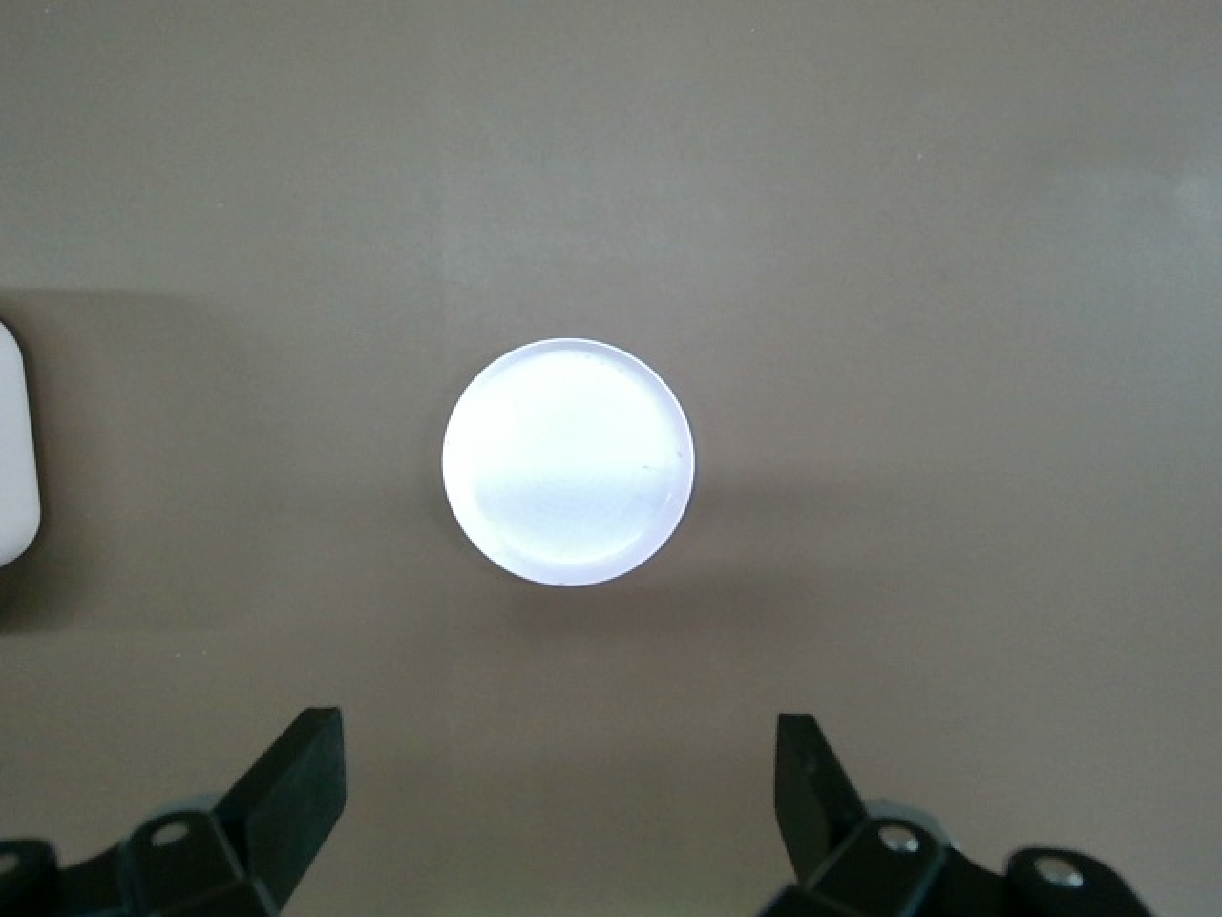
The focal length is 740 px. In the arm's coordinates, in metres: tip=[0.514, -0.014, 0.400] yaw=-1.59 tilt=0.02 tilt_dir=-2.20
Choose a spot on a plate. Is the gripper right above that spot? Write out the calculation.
Plate: at (566, 453)
Spot straight below the gripper: (586, 472)
Error right in the picture ≈ -0.015 m
Error up in the picture ≈ 0.014 m
Picture right, in the arm's axes = (cos(yaw), sin(yaw)) = (cos(-1.59), sin(-1.59)) = (-0.019, -1.000)
Picture up, in the arm's axes = (-sin(yaw), cos(yaw)) = (1.000, -0.019)
Move = error right * picture right + error up * picture up = -0.015 * (-0.019, -1.000) + 0.014 * (1.000, -0.019) = (0.014, 0.015) m
Goal = tip + move = (0.514, -0.014) + (0.014, 0.015) = (0.528, 0.001) m
Distance to move = sqrt(0.014^2 + 0.015^2) = 0.021 m
Lined up (within 0.02 m)? 0.021 >= 0.02, so no
